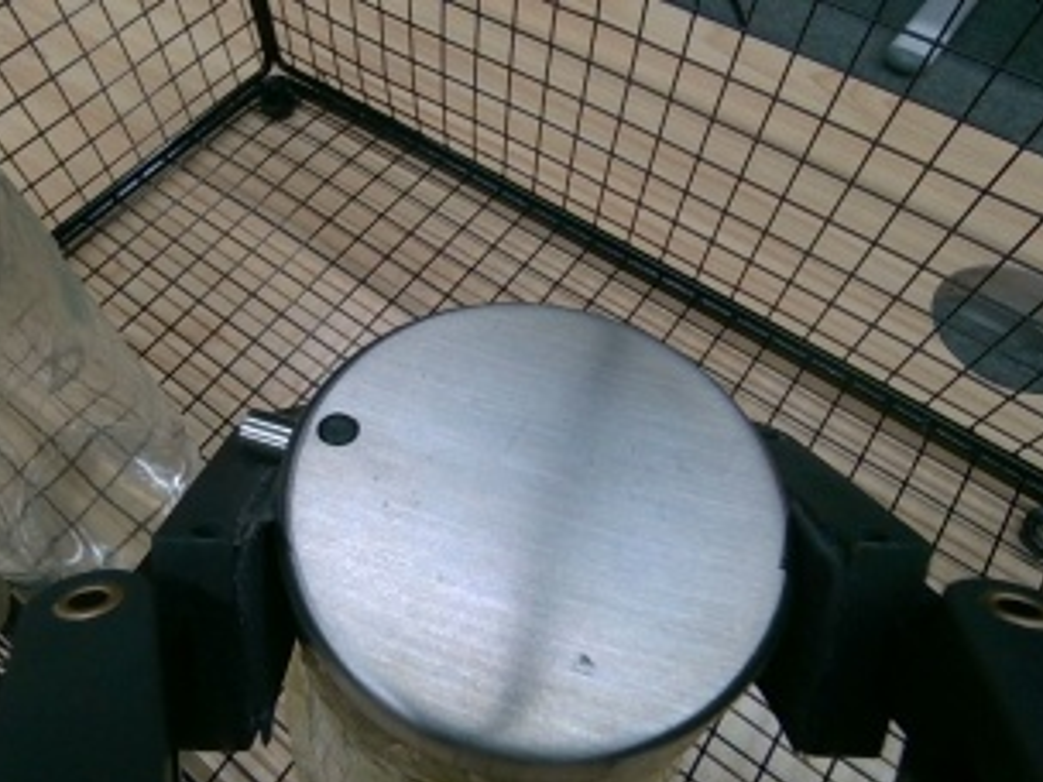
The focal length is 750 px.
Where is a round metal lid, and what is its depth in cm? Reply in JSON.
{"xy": [536, 516], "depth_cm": 7.0}
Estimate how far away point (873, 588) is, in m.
0.066
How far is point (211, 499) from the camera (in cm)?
7.4
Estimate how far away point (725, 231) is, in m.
0.252
